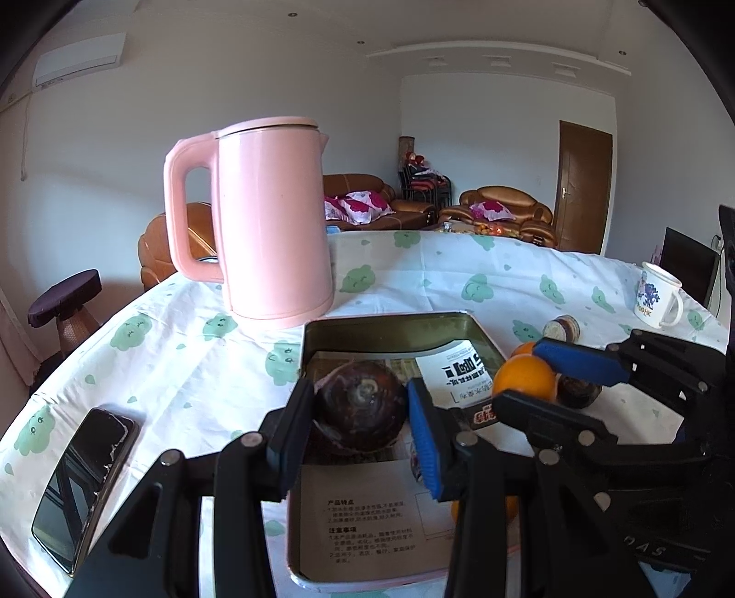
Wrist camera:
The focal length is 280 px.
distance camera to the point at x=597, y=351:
0.10 m
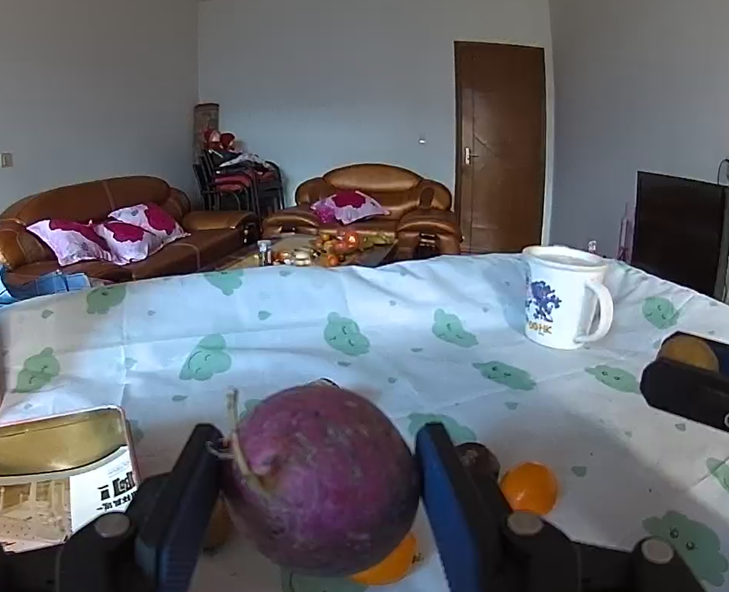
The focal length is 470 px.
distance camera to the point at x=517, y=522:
0.08 m
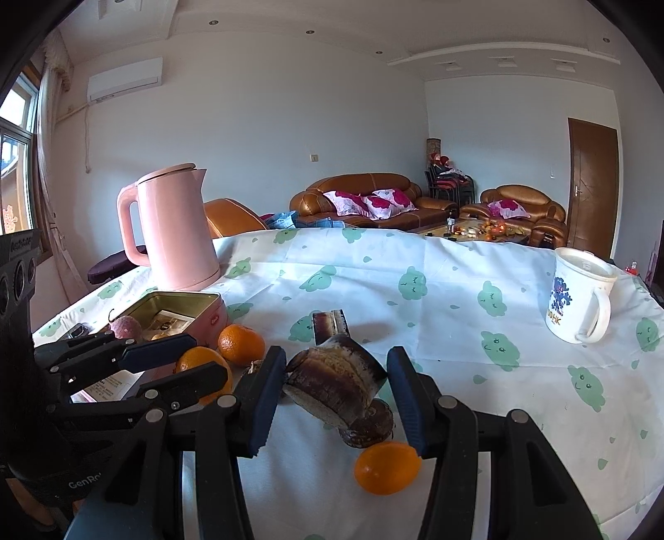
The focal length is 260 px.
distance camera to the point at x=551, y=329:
0.23 m
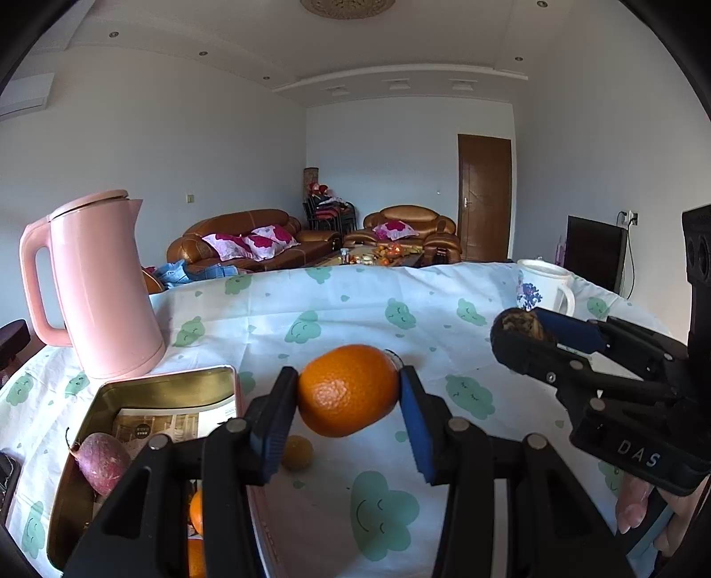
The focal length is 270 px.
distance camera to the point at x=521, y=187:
3.17 m
